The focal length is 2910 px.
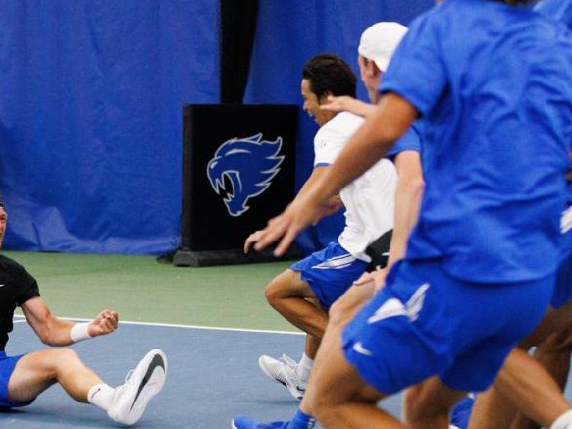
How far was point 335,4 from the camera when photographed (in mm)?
26438

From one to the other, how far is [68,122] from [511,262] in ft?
77.3

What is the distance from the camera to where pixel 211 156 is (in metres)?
25.6

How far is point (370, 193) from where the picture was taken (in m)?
10.9

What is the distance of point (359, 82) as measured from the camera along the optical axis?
25.5 metres

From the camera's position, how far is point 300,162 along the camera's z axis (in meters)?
27.4

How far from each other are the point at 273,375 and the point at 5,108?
60.0 feet

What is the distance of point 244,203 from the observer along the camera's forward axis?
2637cm

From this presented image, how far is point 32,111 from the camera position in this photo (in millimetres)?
29953

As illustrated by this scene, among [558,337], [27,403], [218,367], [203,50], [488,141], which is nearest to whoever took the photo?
[488,141]

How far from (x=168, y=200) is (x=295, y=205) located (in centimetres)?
2235

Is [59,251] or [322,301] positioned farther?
[59,251]

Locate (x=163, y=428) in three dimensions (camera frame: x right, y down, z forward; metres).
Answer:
(-0.47, 0.81, 11.07)

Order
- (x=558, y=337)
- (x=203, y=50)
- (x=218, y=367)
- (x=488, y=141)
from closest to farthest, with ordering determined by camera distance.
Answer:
(x=488, y=141)
(x=558, y=337)
(x=218, y=367)
(x=203, y=50)

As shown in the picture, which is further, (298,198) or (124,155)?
(124,155)

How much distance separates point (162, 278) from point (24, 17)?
672 centimetres

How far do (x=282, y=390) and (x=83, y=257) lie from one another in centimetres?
1560

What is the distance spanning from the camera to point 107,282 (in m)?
23.2

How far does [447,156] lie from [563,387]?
2.82 m

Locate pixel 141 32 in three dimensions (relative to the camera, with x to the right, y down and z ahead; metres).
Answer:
(-1.39, -1.76, 28.20)

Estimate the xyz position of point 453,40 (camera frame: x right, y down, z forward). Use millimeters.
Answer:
(348, -360, 6046)

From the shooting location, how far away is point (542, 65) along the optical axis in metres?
6.16

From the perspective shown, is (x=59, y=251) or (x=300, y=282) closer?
(x=300, y=282)
